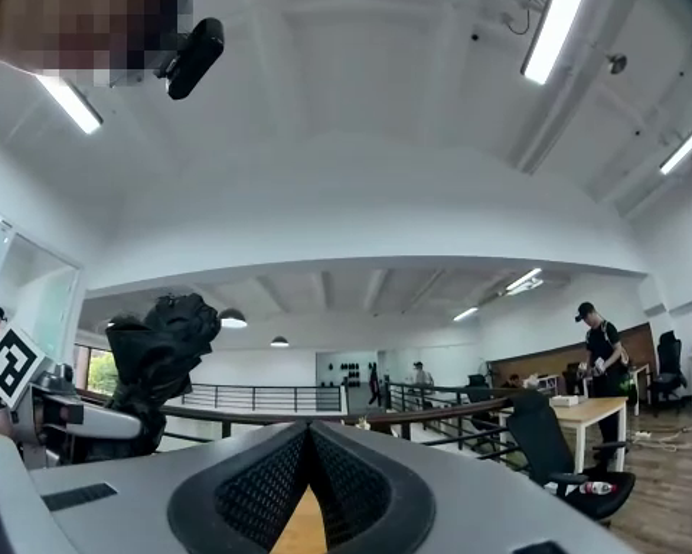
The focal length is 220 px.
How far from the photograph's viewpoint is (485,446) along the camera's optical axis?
2555mm

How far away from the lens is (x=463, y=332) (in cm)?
720.7

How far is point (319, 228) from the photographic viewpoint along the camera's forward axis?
72.51 inches

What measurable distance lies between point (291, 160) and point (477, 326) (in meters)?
7.98

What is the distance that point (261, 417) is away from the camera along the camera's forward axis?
1.23 meters

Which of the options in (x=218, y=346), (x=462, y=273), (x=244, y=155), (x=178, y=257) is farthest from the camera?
(x=218, y=346)

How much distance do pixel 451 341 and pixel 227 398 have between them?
26.454 ft

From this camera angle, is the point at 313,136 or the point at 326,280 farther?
the point at 326,280

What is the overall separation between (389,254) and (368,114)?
1.62m

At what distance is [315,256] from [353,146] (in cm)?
149.0

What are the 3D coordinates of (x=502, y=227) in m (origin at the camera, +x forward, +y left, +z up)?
(1.965, -1.535, 0.522)

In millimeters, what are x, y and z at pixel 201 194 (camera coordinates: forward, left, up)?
(2046, 1535, 956)

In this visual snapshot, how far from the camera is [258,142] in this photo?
90.00 inches

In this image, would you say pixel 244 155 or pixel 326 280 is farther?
pixel 326 280

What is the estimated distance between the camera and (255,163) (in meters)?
2.23

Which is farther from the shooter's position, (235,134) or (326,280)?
(326,280)

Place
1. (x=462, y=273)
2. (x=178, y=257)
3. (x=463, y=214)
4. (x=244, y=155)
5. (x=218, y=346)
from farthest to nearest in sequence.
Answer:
(x=218, y=346) > (x=462, y=273) > (x=244, y=155) > (x=463, y=214) > (x=178, y=257)

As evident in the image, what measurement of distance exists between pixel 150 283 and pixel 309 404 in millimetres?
6218

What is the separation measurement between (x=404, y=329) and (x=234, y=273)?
6.41m

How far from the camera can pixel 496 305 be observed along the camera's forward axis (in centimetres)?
646.4

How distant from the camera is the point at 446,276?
5208mm

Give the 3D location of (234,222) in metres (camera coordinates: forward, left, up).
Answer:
(1.866, 1.016, 0.527)

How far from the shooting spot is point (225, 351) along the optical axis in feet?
21.83
